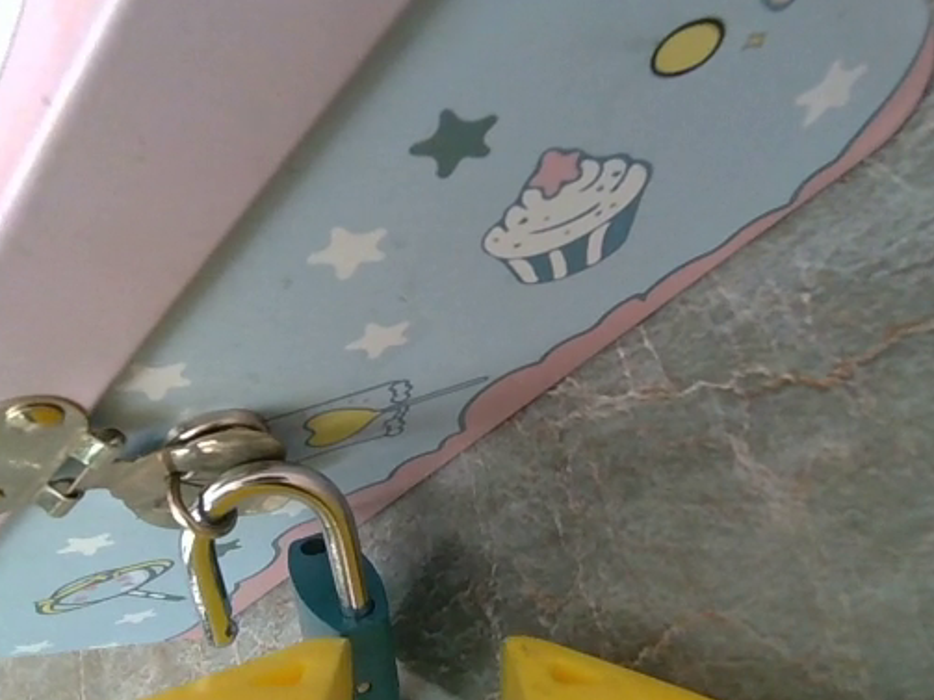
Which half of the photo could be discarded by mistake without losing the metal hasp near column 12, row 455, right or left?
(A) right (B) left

(A)

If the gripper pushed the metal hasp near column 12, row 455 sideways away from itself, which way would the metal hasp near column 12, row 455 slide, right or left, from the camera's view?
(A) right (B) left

(B)

